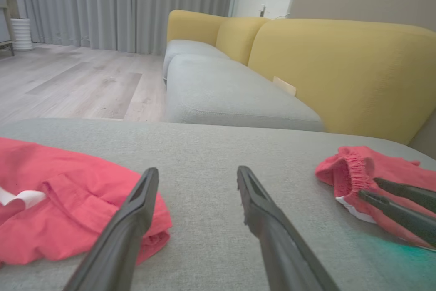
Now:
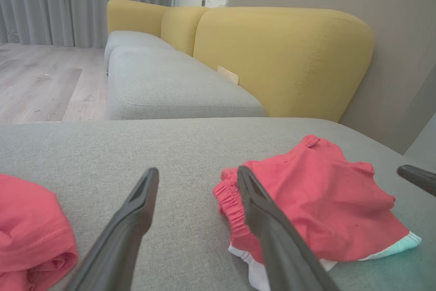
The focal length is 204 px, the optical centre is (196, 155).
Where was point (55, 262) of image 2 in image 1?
[151, 238]
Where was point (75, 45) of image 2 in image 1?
[136, 51]
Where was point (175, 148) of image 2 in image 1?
[241, 155]
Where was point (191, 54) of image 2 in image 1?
[246, 63]
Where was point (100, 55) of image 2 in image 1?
[157, 61]
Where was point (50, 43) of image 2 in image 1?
[116, 49]
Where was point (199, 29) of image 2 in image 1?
[257, 40]
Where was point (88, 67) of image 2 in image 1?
[147, 72]
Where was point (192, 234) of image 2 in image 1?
hidden
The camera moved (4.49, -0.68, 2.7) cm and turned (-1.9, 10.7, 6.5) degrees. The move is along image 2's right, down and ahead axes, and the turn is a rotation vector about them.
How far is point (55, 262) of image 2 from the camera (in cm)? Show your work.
In image 1: (151, 238)
Lens distortion: too large to triangulate
Estimated depth: about 15.9 cm
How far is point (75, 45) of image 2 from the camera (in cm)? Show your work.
In image 1: (136, 51)
Lens distortion: small
Corrected for the turn = (136, 51) rotated by (1.9, -10.7, -6.5) degrees = (77, 44)
Shift in x = 77 - 75 = 2 px, too small to triangulate
Estimated depth: about 303.2 cm
